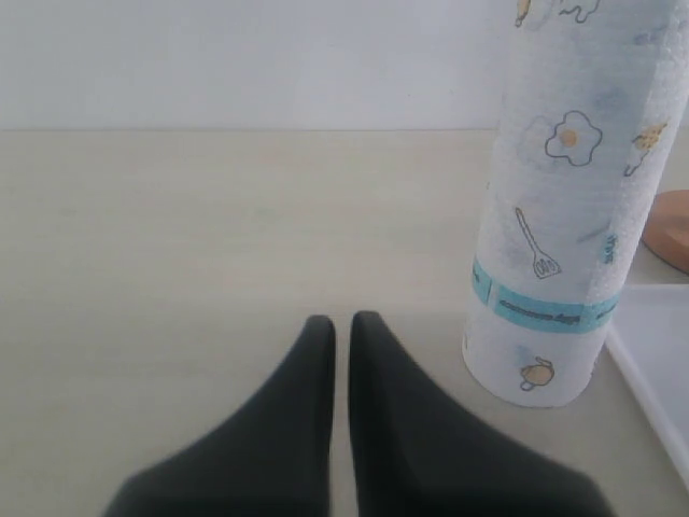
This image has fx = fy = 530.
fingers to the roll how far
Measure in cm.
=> 17.3
